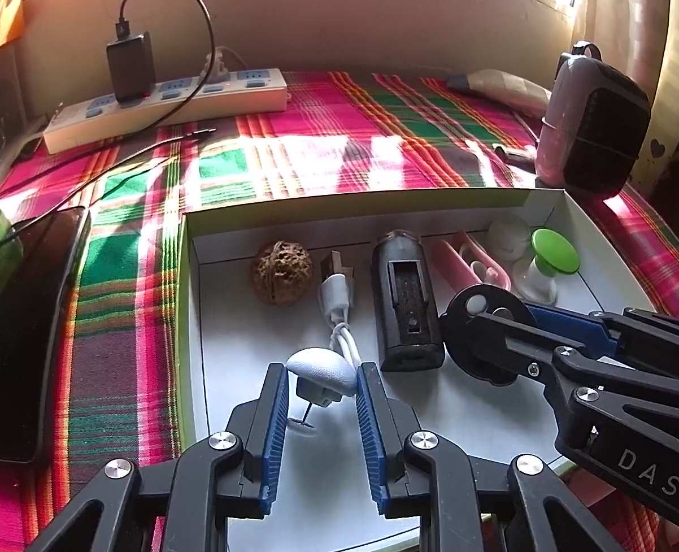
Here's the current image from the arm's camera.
Query: depth check: pixel column 273, row 113 vs the white tray at column 570, row 208, which is farther
Result: Between pixel column 273, row 113 and the white tray at column 570, row 208, the greater distance from the camera belongs to pixel column 273, row 113.
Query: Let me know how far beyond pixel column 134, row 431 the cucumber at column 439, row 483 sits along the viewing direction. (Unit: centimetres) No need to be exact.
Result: I can't see the cucumber here.
